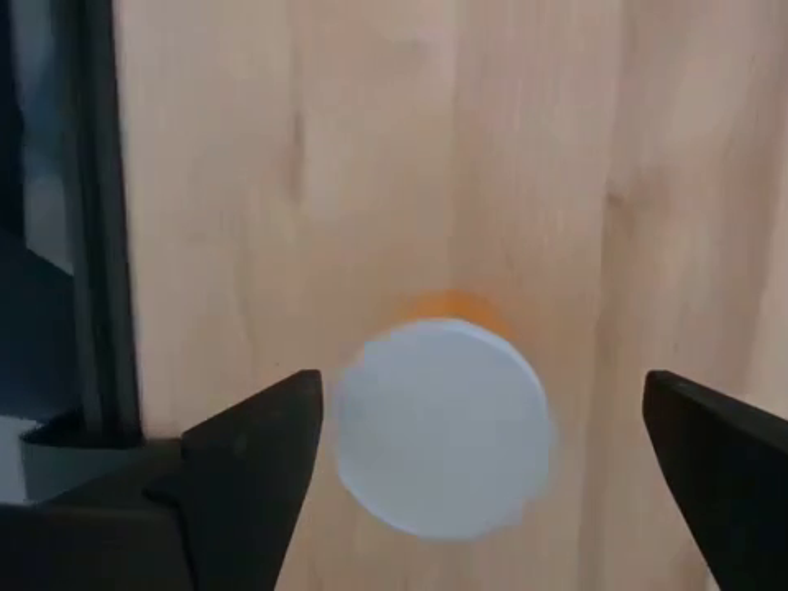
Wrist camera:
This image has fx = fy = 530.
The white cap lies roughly 0.017 m from the fingertips.
